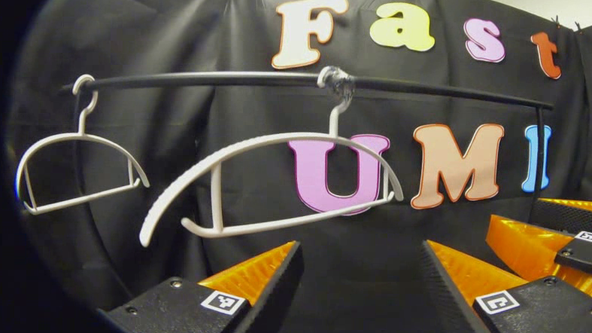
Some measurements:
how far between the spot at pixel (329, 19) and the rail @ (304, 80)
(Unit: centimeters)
~62.0 cm

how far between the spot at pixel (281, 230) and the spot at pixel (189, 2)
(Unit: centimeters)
~90.5 cm

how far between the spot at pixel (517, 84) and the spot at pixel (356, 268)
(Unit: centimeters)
~92.4 cm

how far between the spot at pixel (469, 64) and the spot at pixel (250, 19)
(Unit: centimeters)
~83.1 cm

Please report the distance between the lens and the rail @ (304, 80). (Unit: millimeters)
~248 mm

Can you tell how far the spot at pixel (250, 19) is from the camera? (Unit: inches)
~29.7 in

